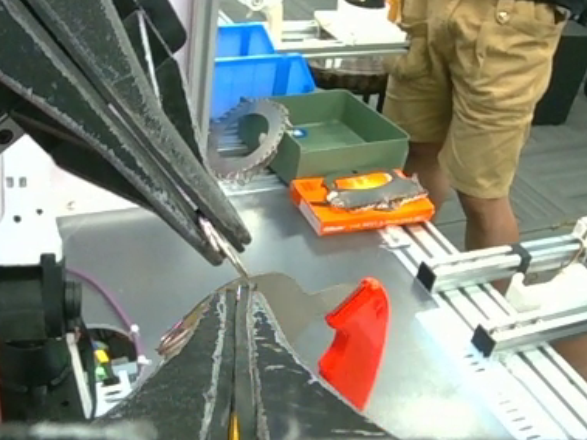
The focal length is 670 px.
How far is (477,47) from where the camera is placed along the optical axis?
1422 millimetres

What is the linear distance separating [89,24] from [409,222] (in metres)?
0.805

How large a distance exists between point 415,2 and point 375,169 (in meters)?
0.669

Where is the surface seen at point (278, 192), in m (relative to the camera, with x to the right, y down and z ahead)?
(-0.024, -0.039, 0.957)

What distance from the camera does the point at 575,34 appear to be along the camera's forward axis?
10.119 ft

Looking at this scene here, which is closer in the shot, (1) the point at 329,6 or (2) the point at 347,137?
(2) the point at 347,137

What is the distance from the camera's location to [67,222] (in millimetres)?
834

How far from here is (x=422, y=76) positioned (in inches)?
61.40

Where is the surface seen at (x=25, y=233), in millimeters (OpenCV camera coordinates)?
(-215, 11, 521)

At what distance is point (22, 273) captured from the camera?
52.2cm

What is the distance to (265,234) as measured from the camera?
34.41 inches

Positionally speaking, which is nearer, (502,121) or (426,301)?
(426,301)

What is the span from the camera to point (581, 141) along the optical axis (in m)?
3.251

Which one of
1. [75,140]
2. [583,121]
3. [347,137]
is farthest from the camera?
[583,121]

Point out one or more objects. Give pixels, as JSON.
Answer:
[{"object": "red fob", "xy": [355, 341]}]

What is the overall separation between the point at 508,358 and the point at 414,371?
114mm

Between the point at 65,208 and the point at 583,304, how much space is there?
65.6 centimetres

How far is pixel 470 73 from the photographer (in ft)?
4.765
